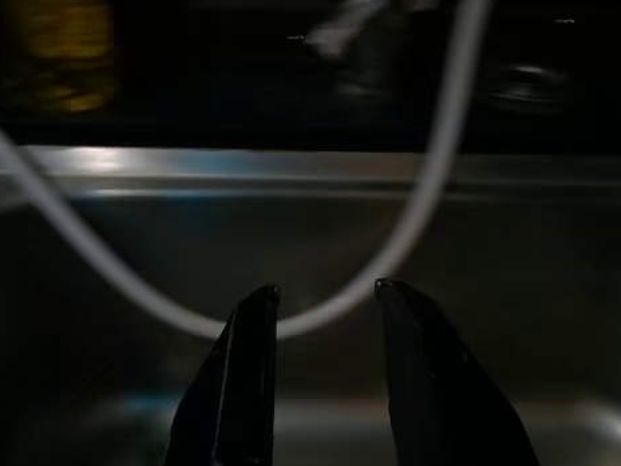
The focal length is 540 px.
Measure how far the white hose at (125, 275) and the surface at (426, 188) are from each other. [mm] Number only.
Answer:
179
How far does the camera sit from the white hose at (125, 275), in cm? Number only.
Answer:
30.0
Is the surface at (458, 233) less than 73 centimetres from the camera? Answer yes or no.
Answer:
Yes
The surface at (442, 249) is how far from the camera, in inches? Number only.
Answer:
13.1
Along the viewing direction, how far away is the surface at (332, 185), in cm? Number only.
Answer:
31.9
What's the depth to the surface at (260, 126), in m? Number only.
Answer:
0.324
